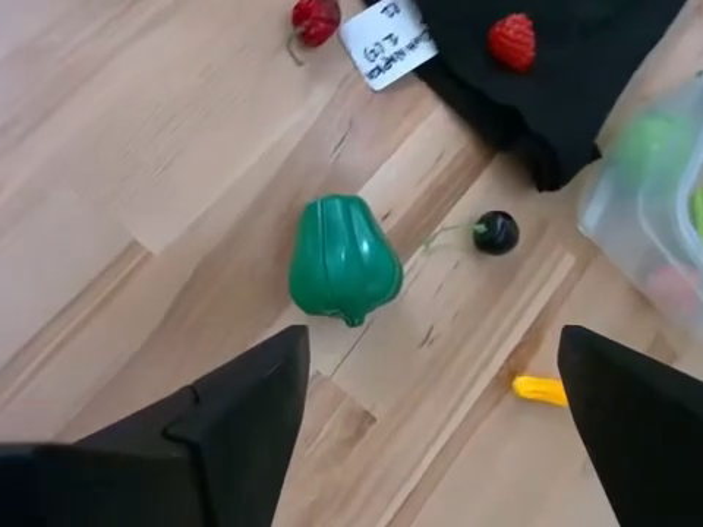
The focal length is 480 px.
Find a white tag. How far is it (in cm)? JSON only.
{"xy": [384, 35], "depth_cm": 23.6}
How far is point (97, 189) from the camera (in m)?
0.190
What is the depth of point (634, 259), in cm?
27.8
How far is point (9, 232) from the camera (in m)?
0.179
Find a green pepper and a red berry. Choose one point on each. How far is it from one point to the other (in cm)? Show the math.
Green pepper: at (347, 273), depth ≈ 19.8 cm
Red berry: at (510, 31), depth ≈ 25.0 cm
Gap across the image ≈ 15.0 cm
Depth gap = 25.0 − 19.8 = 5.2 cm
Straight-line distance = √(gap across the image² + depth gap²) = √(15.0² + 5.2²) = 15.9 cm
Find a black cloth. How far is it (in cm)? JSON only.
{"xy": [536, 111], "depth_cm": 25.8}
